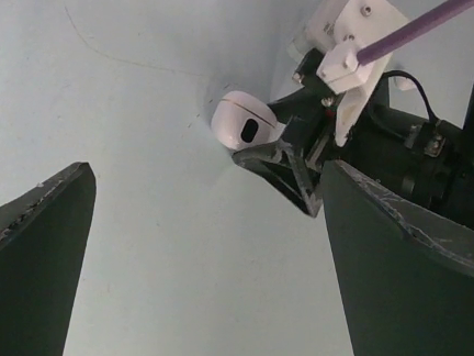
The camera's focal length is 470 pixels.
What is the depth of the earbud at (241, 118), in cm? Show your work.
Real span: about 5.1 cm
Endpoints: (212, 126), (272, 111)
Span in the image = sqrt((272 - 212)^2 + (126 - 111)^2) = 62 px
Depth = focal length * real span / span in the image = 470 * 5.1 / 62 = 38.7 cm
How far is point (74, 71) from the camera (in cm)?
33.1
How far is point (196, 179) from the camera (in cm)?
36.9
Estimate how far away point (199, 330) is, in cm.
36.3
